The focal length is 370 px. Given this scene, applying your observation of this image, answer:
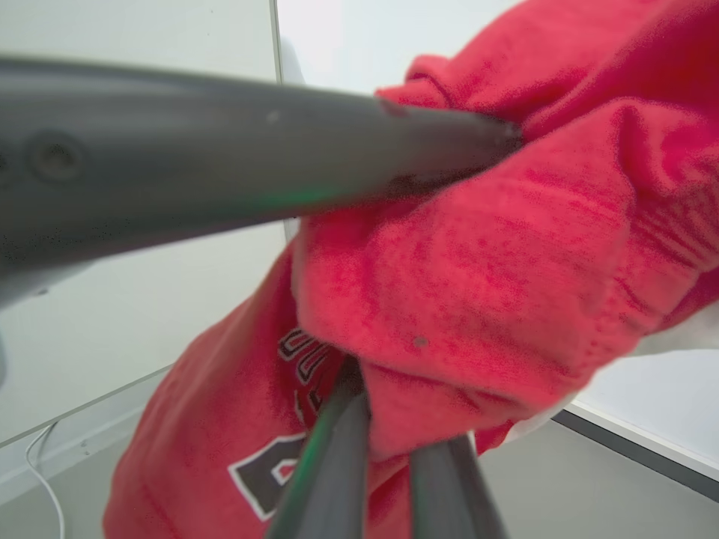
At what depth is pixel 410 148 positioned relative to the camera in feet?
0.197

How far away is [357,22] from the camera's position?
2.293ft

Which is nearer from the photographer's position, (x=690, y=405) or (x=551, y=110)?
(x=551, y=110)

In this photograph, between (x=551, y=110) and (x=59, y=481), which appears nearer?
(x=551, y=110)

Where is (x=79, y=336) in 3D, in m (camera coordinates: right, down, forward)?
(-0.416, 0.100, 0.571)

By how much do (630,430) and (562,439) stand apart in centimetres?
11.2

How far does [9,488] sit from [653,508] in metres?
0.928

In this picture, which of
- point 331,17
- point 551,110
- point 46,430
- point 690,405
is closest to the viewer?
point 551,110

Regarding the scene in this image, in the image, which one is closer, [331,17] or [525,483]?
[525,483]

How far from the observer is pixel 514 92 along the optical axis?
0.224 ft

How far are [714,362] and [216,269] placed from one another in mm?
835

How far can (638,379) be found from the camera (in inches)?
20.93

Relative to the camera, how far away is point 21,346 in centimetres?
51.6

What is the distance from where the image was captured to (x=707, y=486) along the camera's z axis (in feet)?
1.602

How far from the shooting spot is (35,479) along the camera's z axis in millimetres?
540

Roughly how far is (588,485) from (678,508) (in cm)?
12.9

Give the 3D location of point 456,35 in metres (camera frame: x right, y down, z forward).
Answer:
(0.156, -0.378, 0.568)

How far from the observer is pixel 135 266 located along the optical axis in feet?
1.994

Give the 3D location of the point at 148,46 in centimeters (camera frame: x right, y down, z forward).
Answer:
(-33.4, -35.5, 59.4)

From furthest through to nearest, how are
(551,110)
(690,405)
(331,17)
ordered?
(331,17)
(690,405)
(551,110)

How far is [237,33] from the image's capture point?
2.316 feet

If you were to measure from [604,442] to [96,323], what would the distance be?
2.816 ft

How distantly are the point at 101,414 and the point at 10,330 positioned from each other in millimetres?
200
